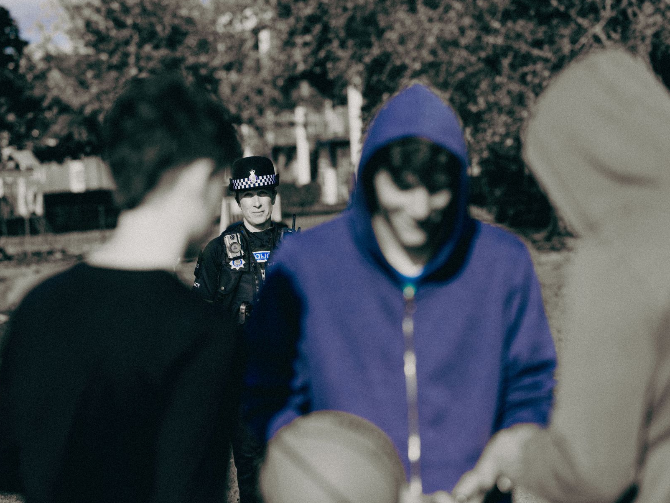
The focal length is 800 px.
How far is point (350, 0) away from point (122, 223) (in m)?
19.9

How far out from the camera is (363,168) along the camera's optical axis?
229 centimetres

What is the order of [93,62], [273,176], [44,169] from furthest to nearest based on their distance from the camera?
[44,169], [93,62], [273,176]

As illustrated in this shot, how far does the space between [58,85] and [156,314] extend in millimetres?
25453

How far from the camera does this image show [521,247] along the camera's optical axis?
7.56ft

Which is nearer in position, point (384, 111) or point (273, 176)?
point (384, 111)

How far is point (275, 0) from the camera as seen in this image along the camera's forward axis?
22012 millimetres

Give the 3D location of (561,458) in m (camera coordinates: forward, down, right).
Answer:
(1.66, 0.42, 0.46)

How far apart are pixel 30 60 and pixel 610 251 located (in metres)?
27.1

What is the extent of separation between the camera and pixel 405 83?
19958mm

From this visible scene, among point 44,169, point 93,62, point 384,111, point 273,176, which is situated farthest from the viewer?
point 44,169

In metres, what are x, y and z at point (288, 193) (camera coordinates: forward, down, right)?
(39.42, -2.87, -2.29)

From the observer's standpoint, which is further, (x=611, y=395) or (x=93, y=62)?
(x=93, y=62)

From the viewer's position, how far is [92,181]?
1935 inches

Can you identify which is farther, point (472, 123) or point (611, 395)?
point (472, 123)

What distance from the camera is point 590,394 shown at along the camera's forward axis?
1.58 meters

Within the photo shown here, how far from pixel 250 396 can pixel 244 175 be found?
2.25 metres

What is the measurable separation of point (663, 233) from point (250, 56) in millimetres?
25172

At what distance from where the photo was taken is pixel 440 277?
7.21 feet

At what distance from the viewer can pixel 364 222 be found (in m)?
2.22

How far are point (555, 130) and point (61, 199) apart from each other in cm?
4093

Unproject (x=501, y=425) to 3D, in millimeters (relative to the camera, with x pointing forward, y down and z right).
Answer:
(2255, 487, 465)

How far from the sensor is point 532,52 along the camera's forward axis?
667 inches
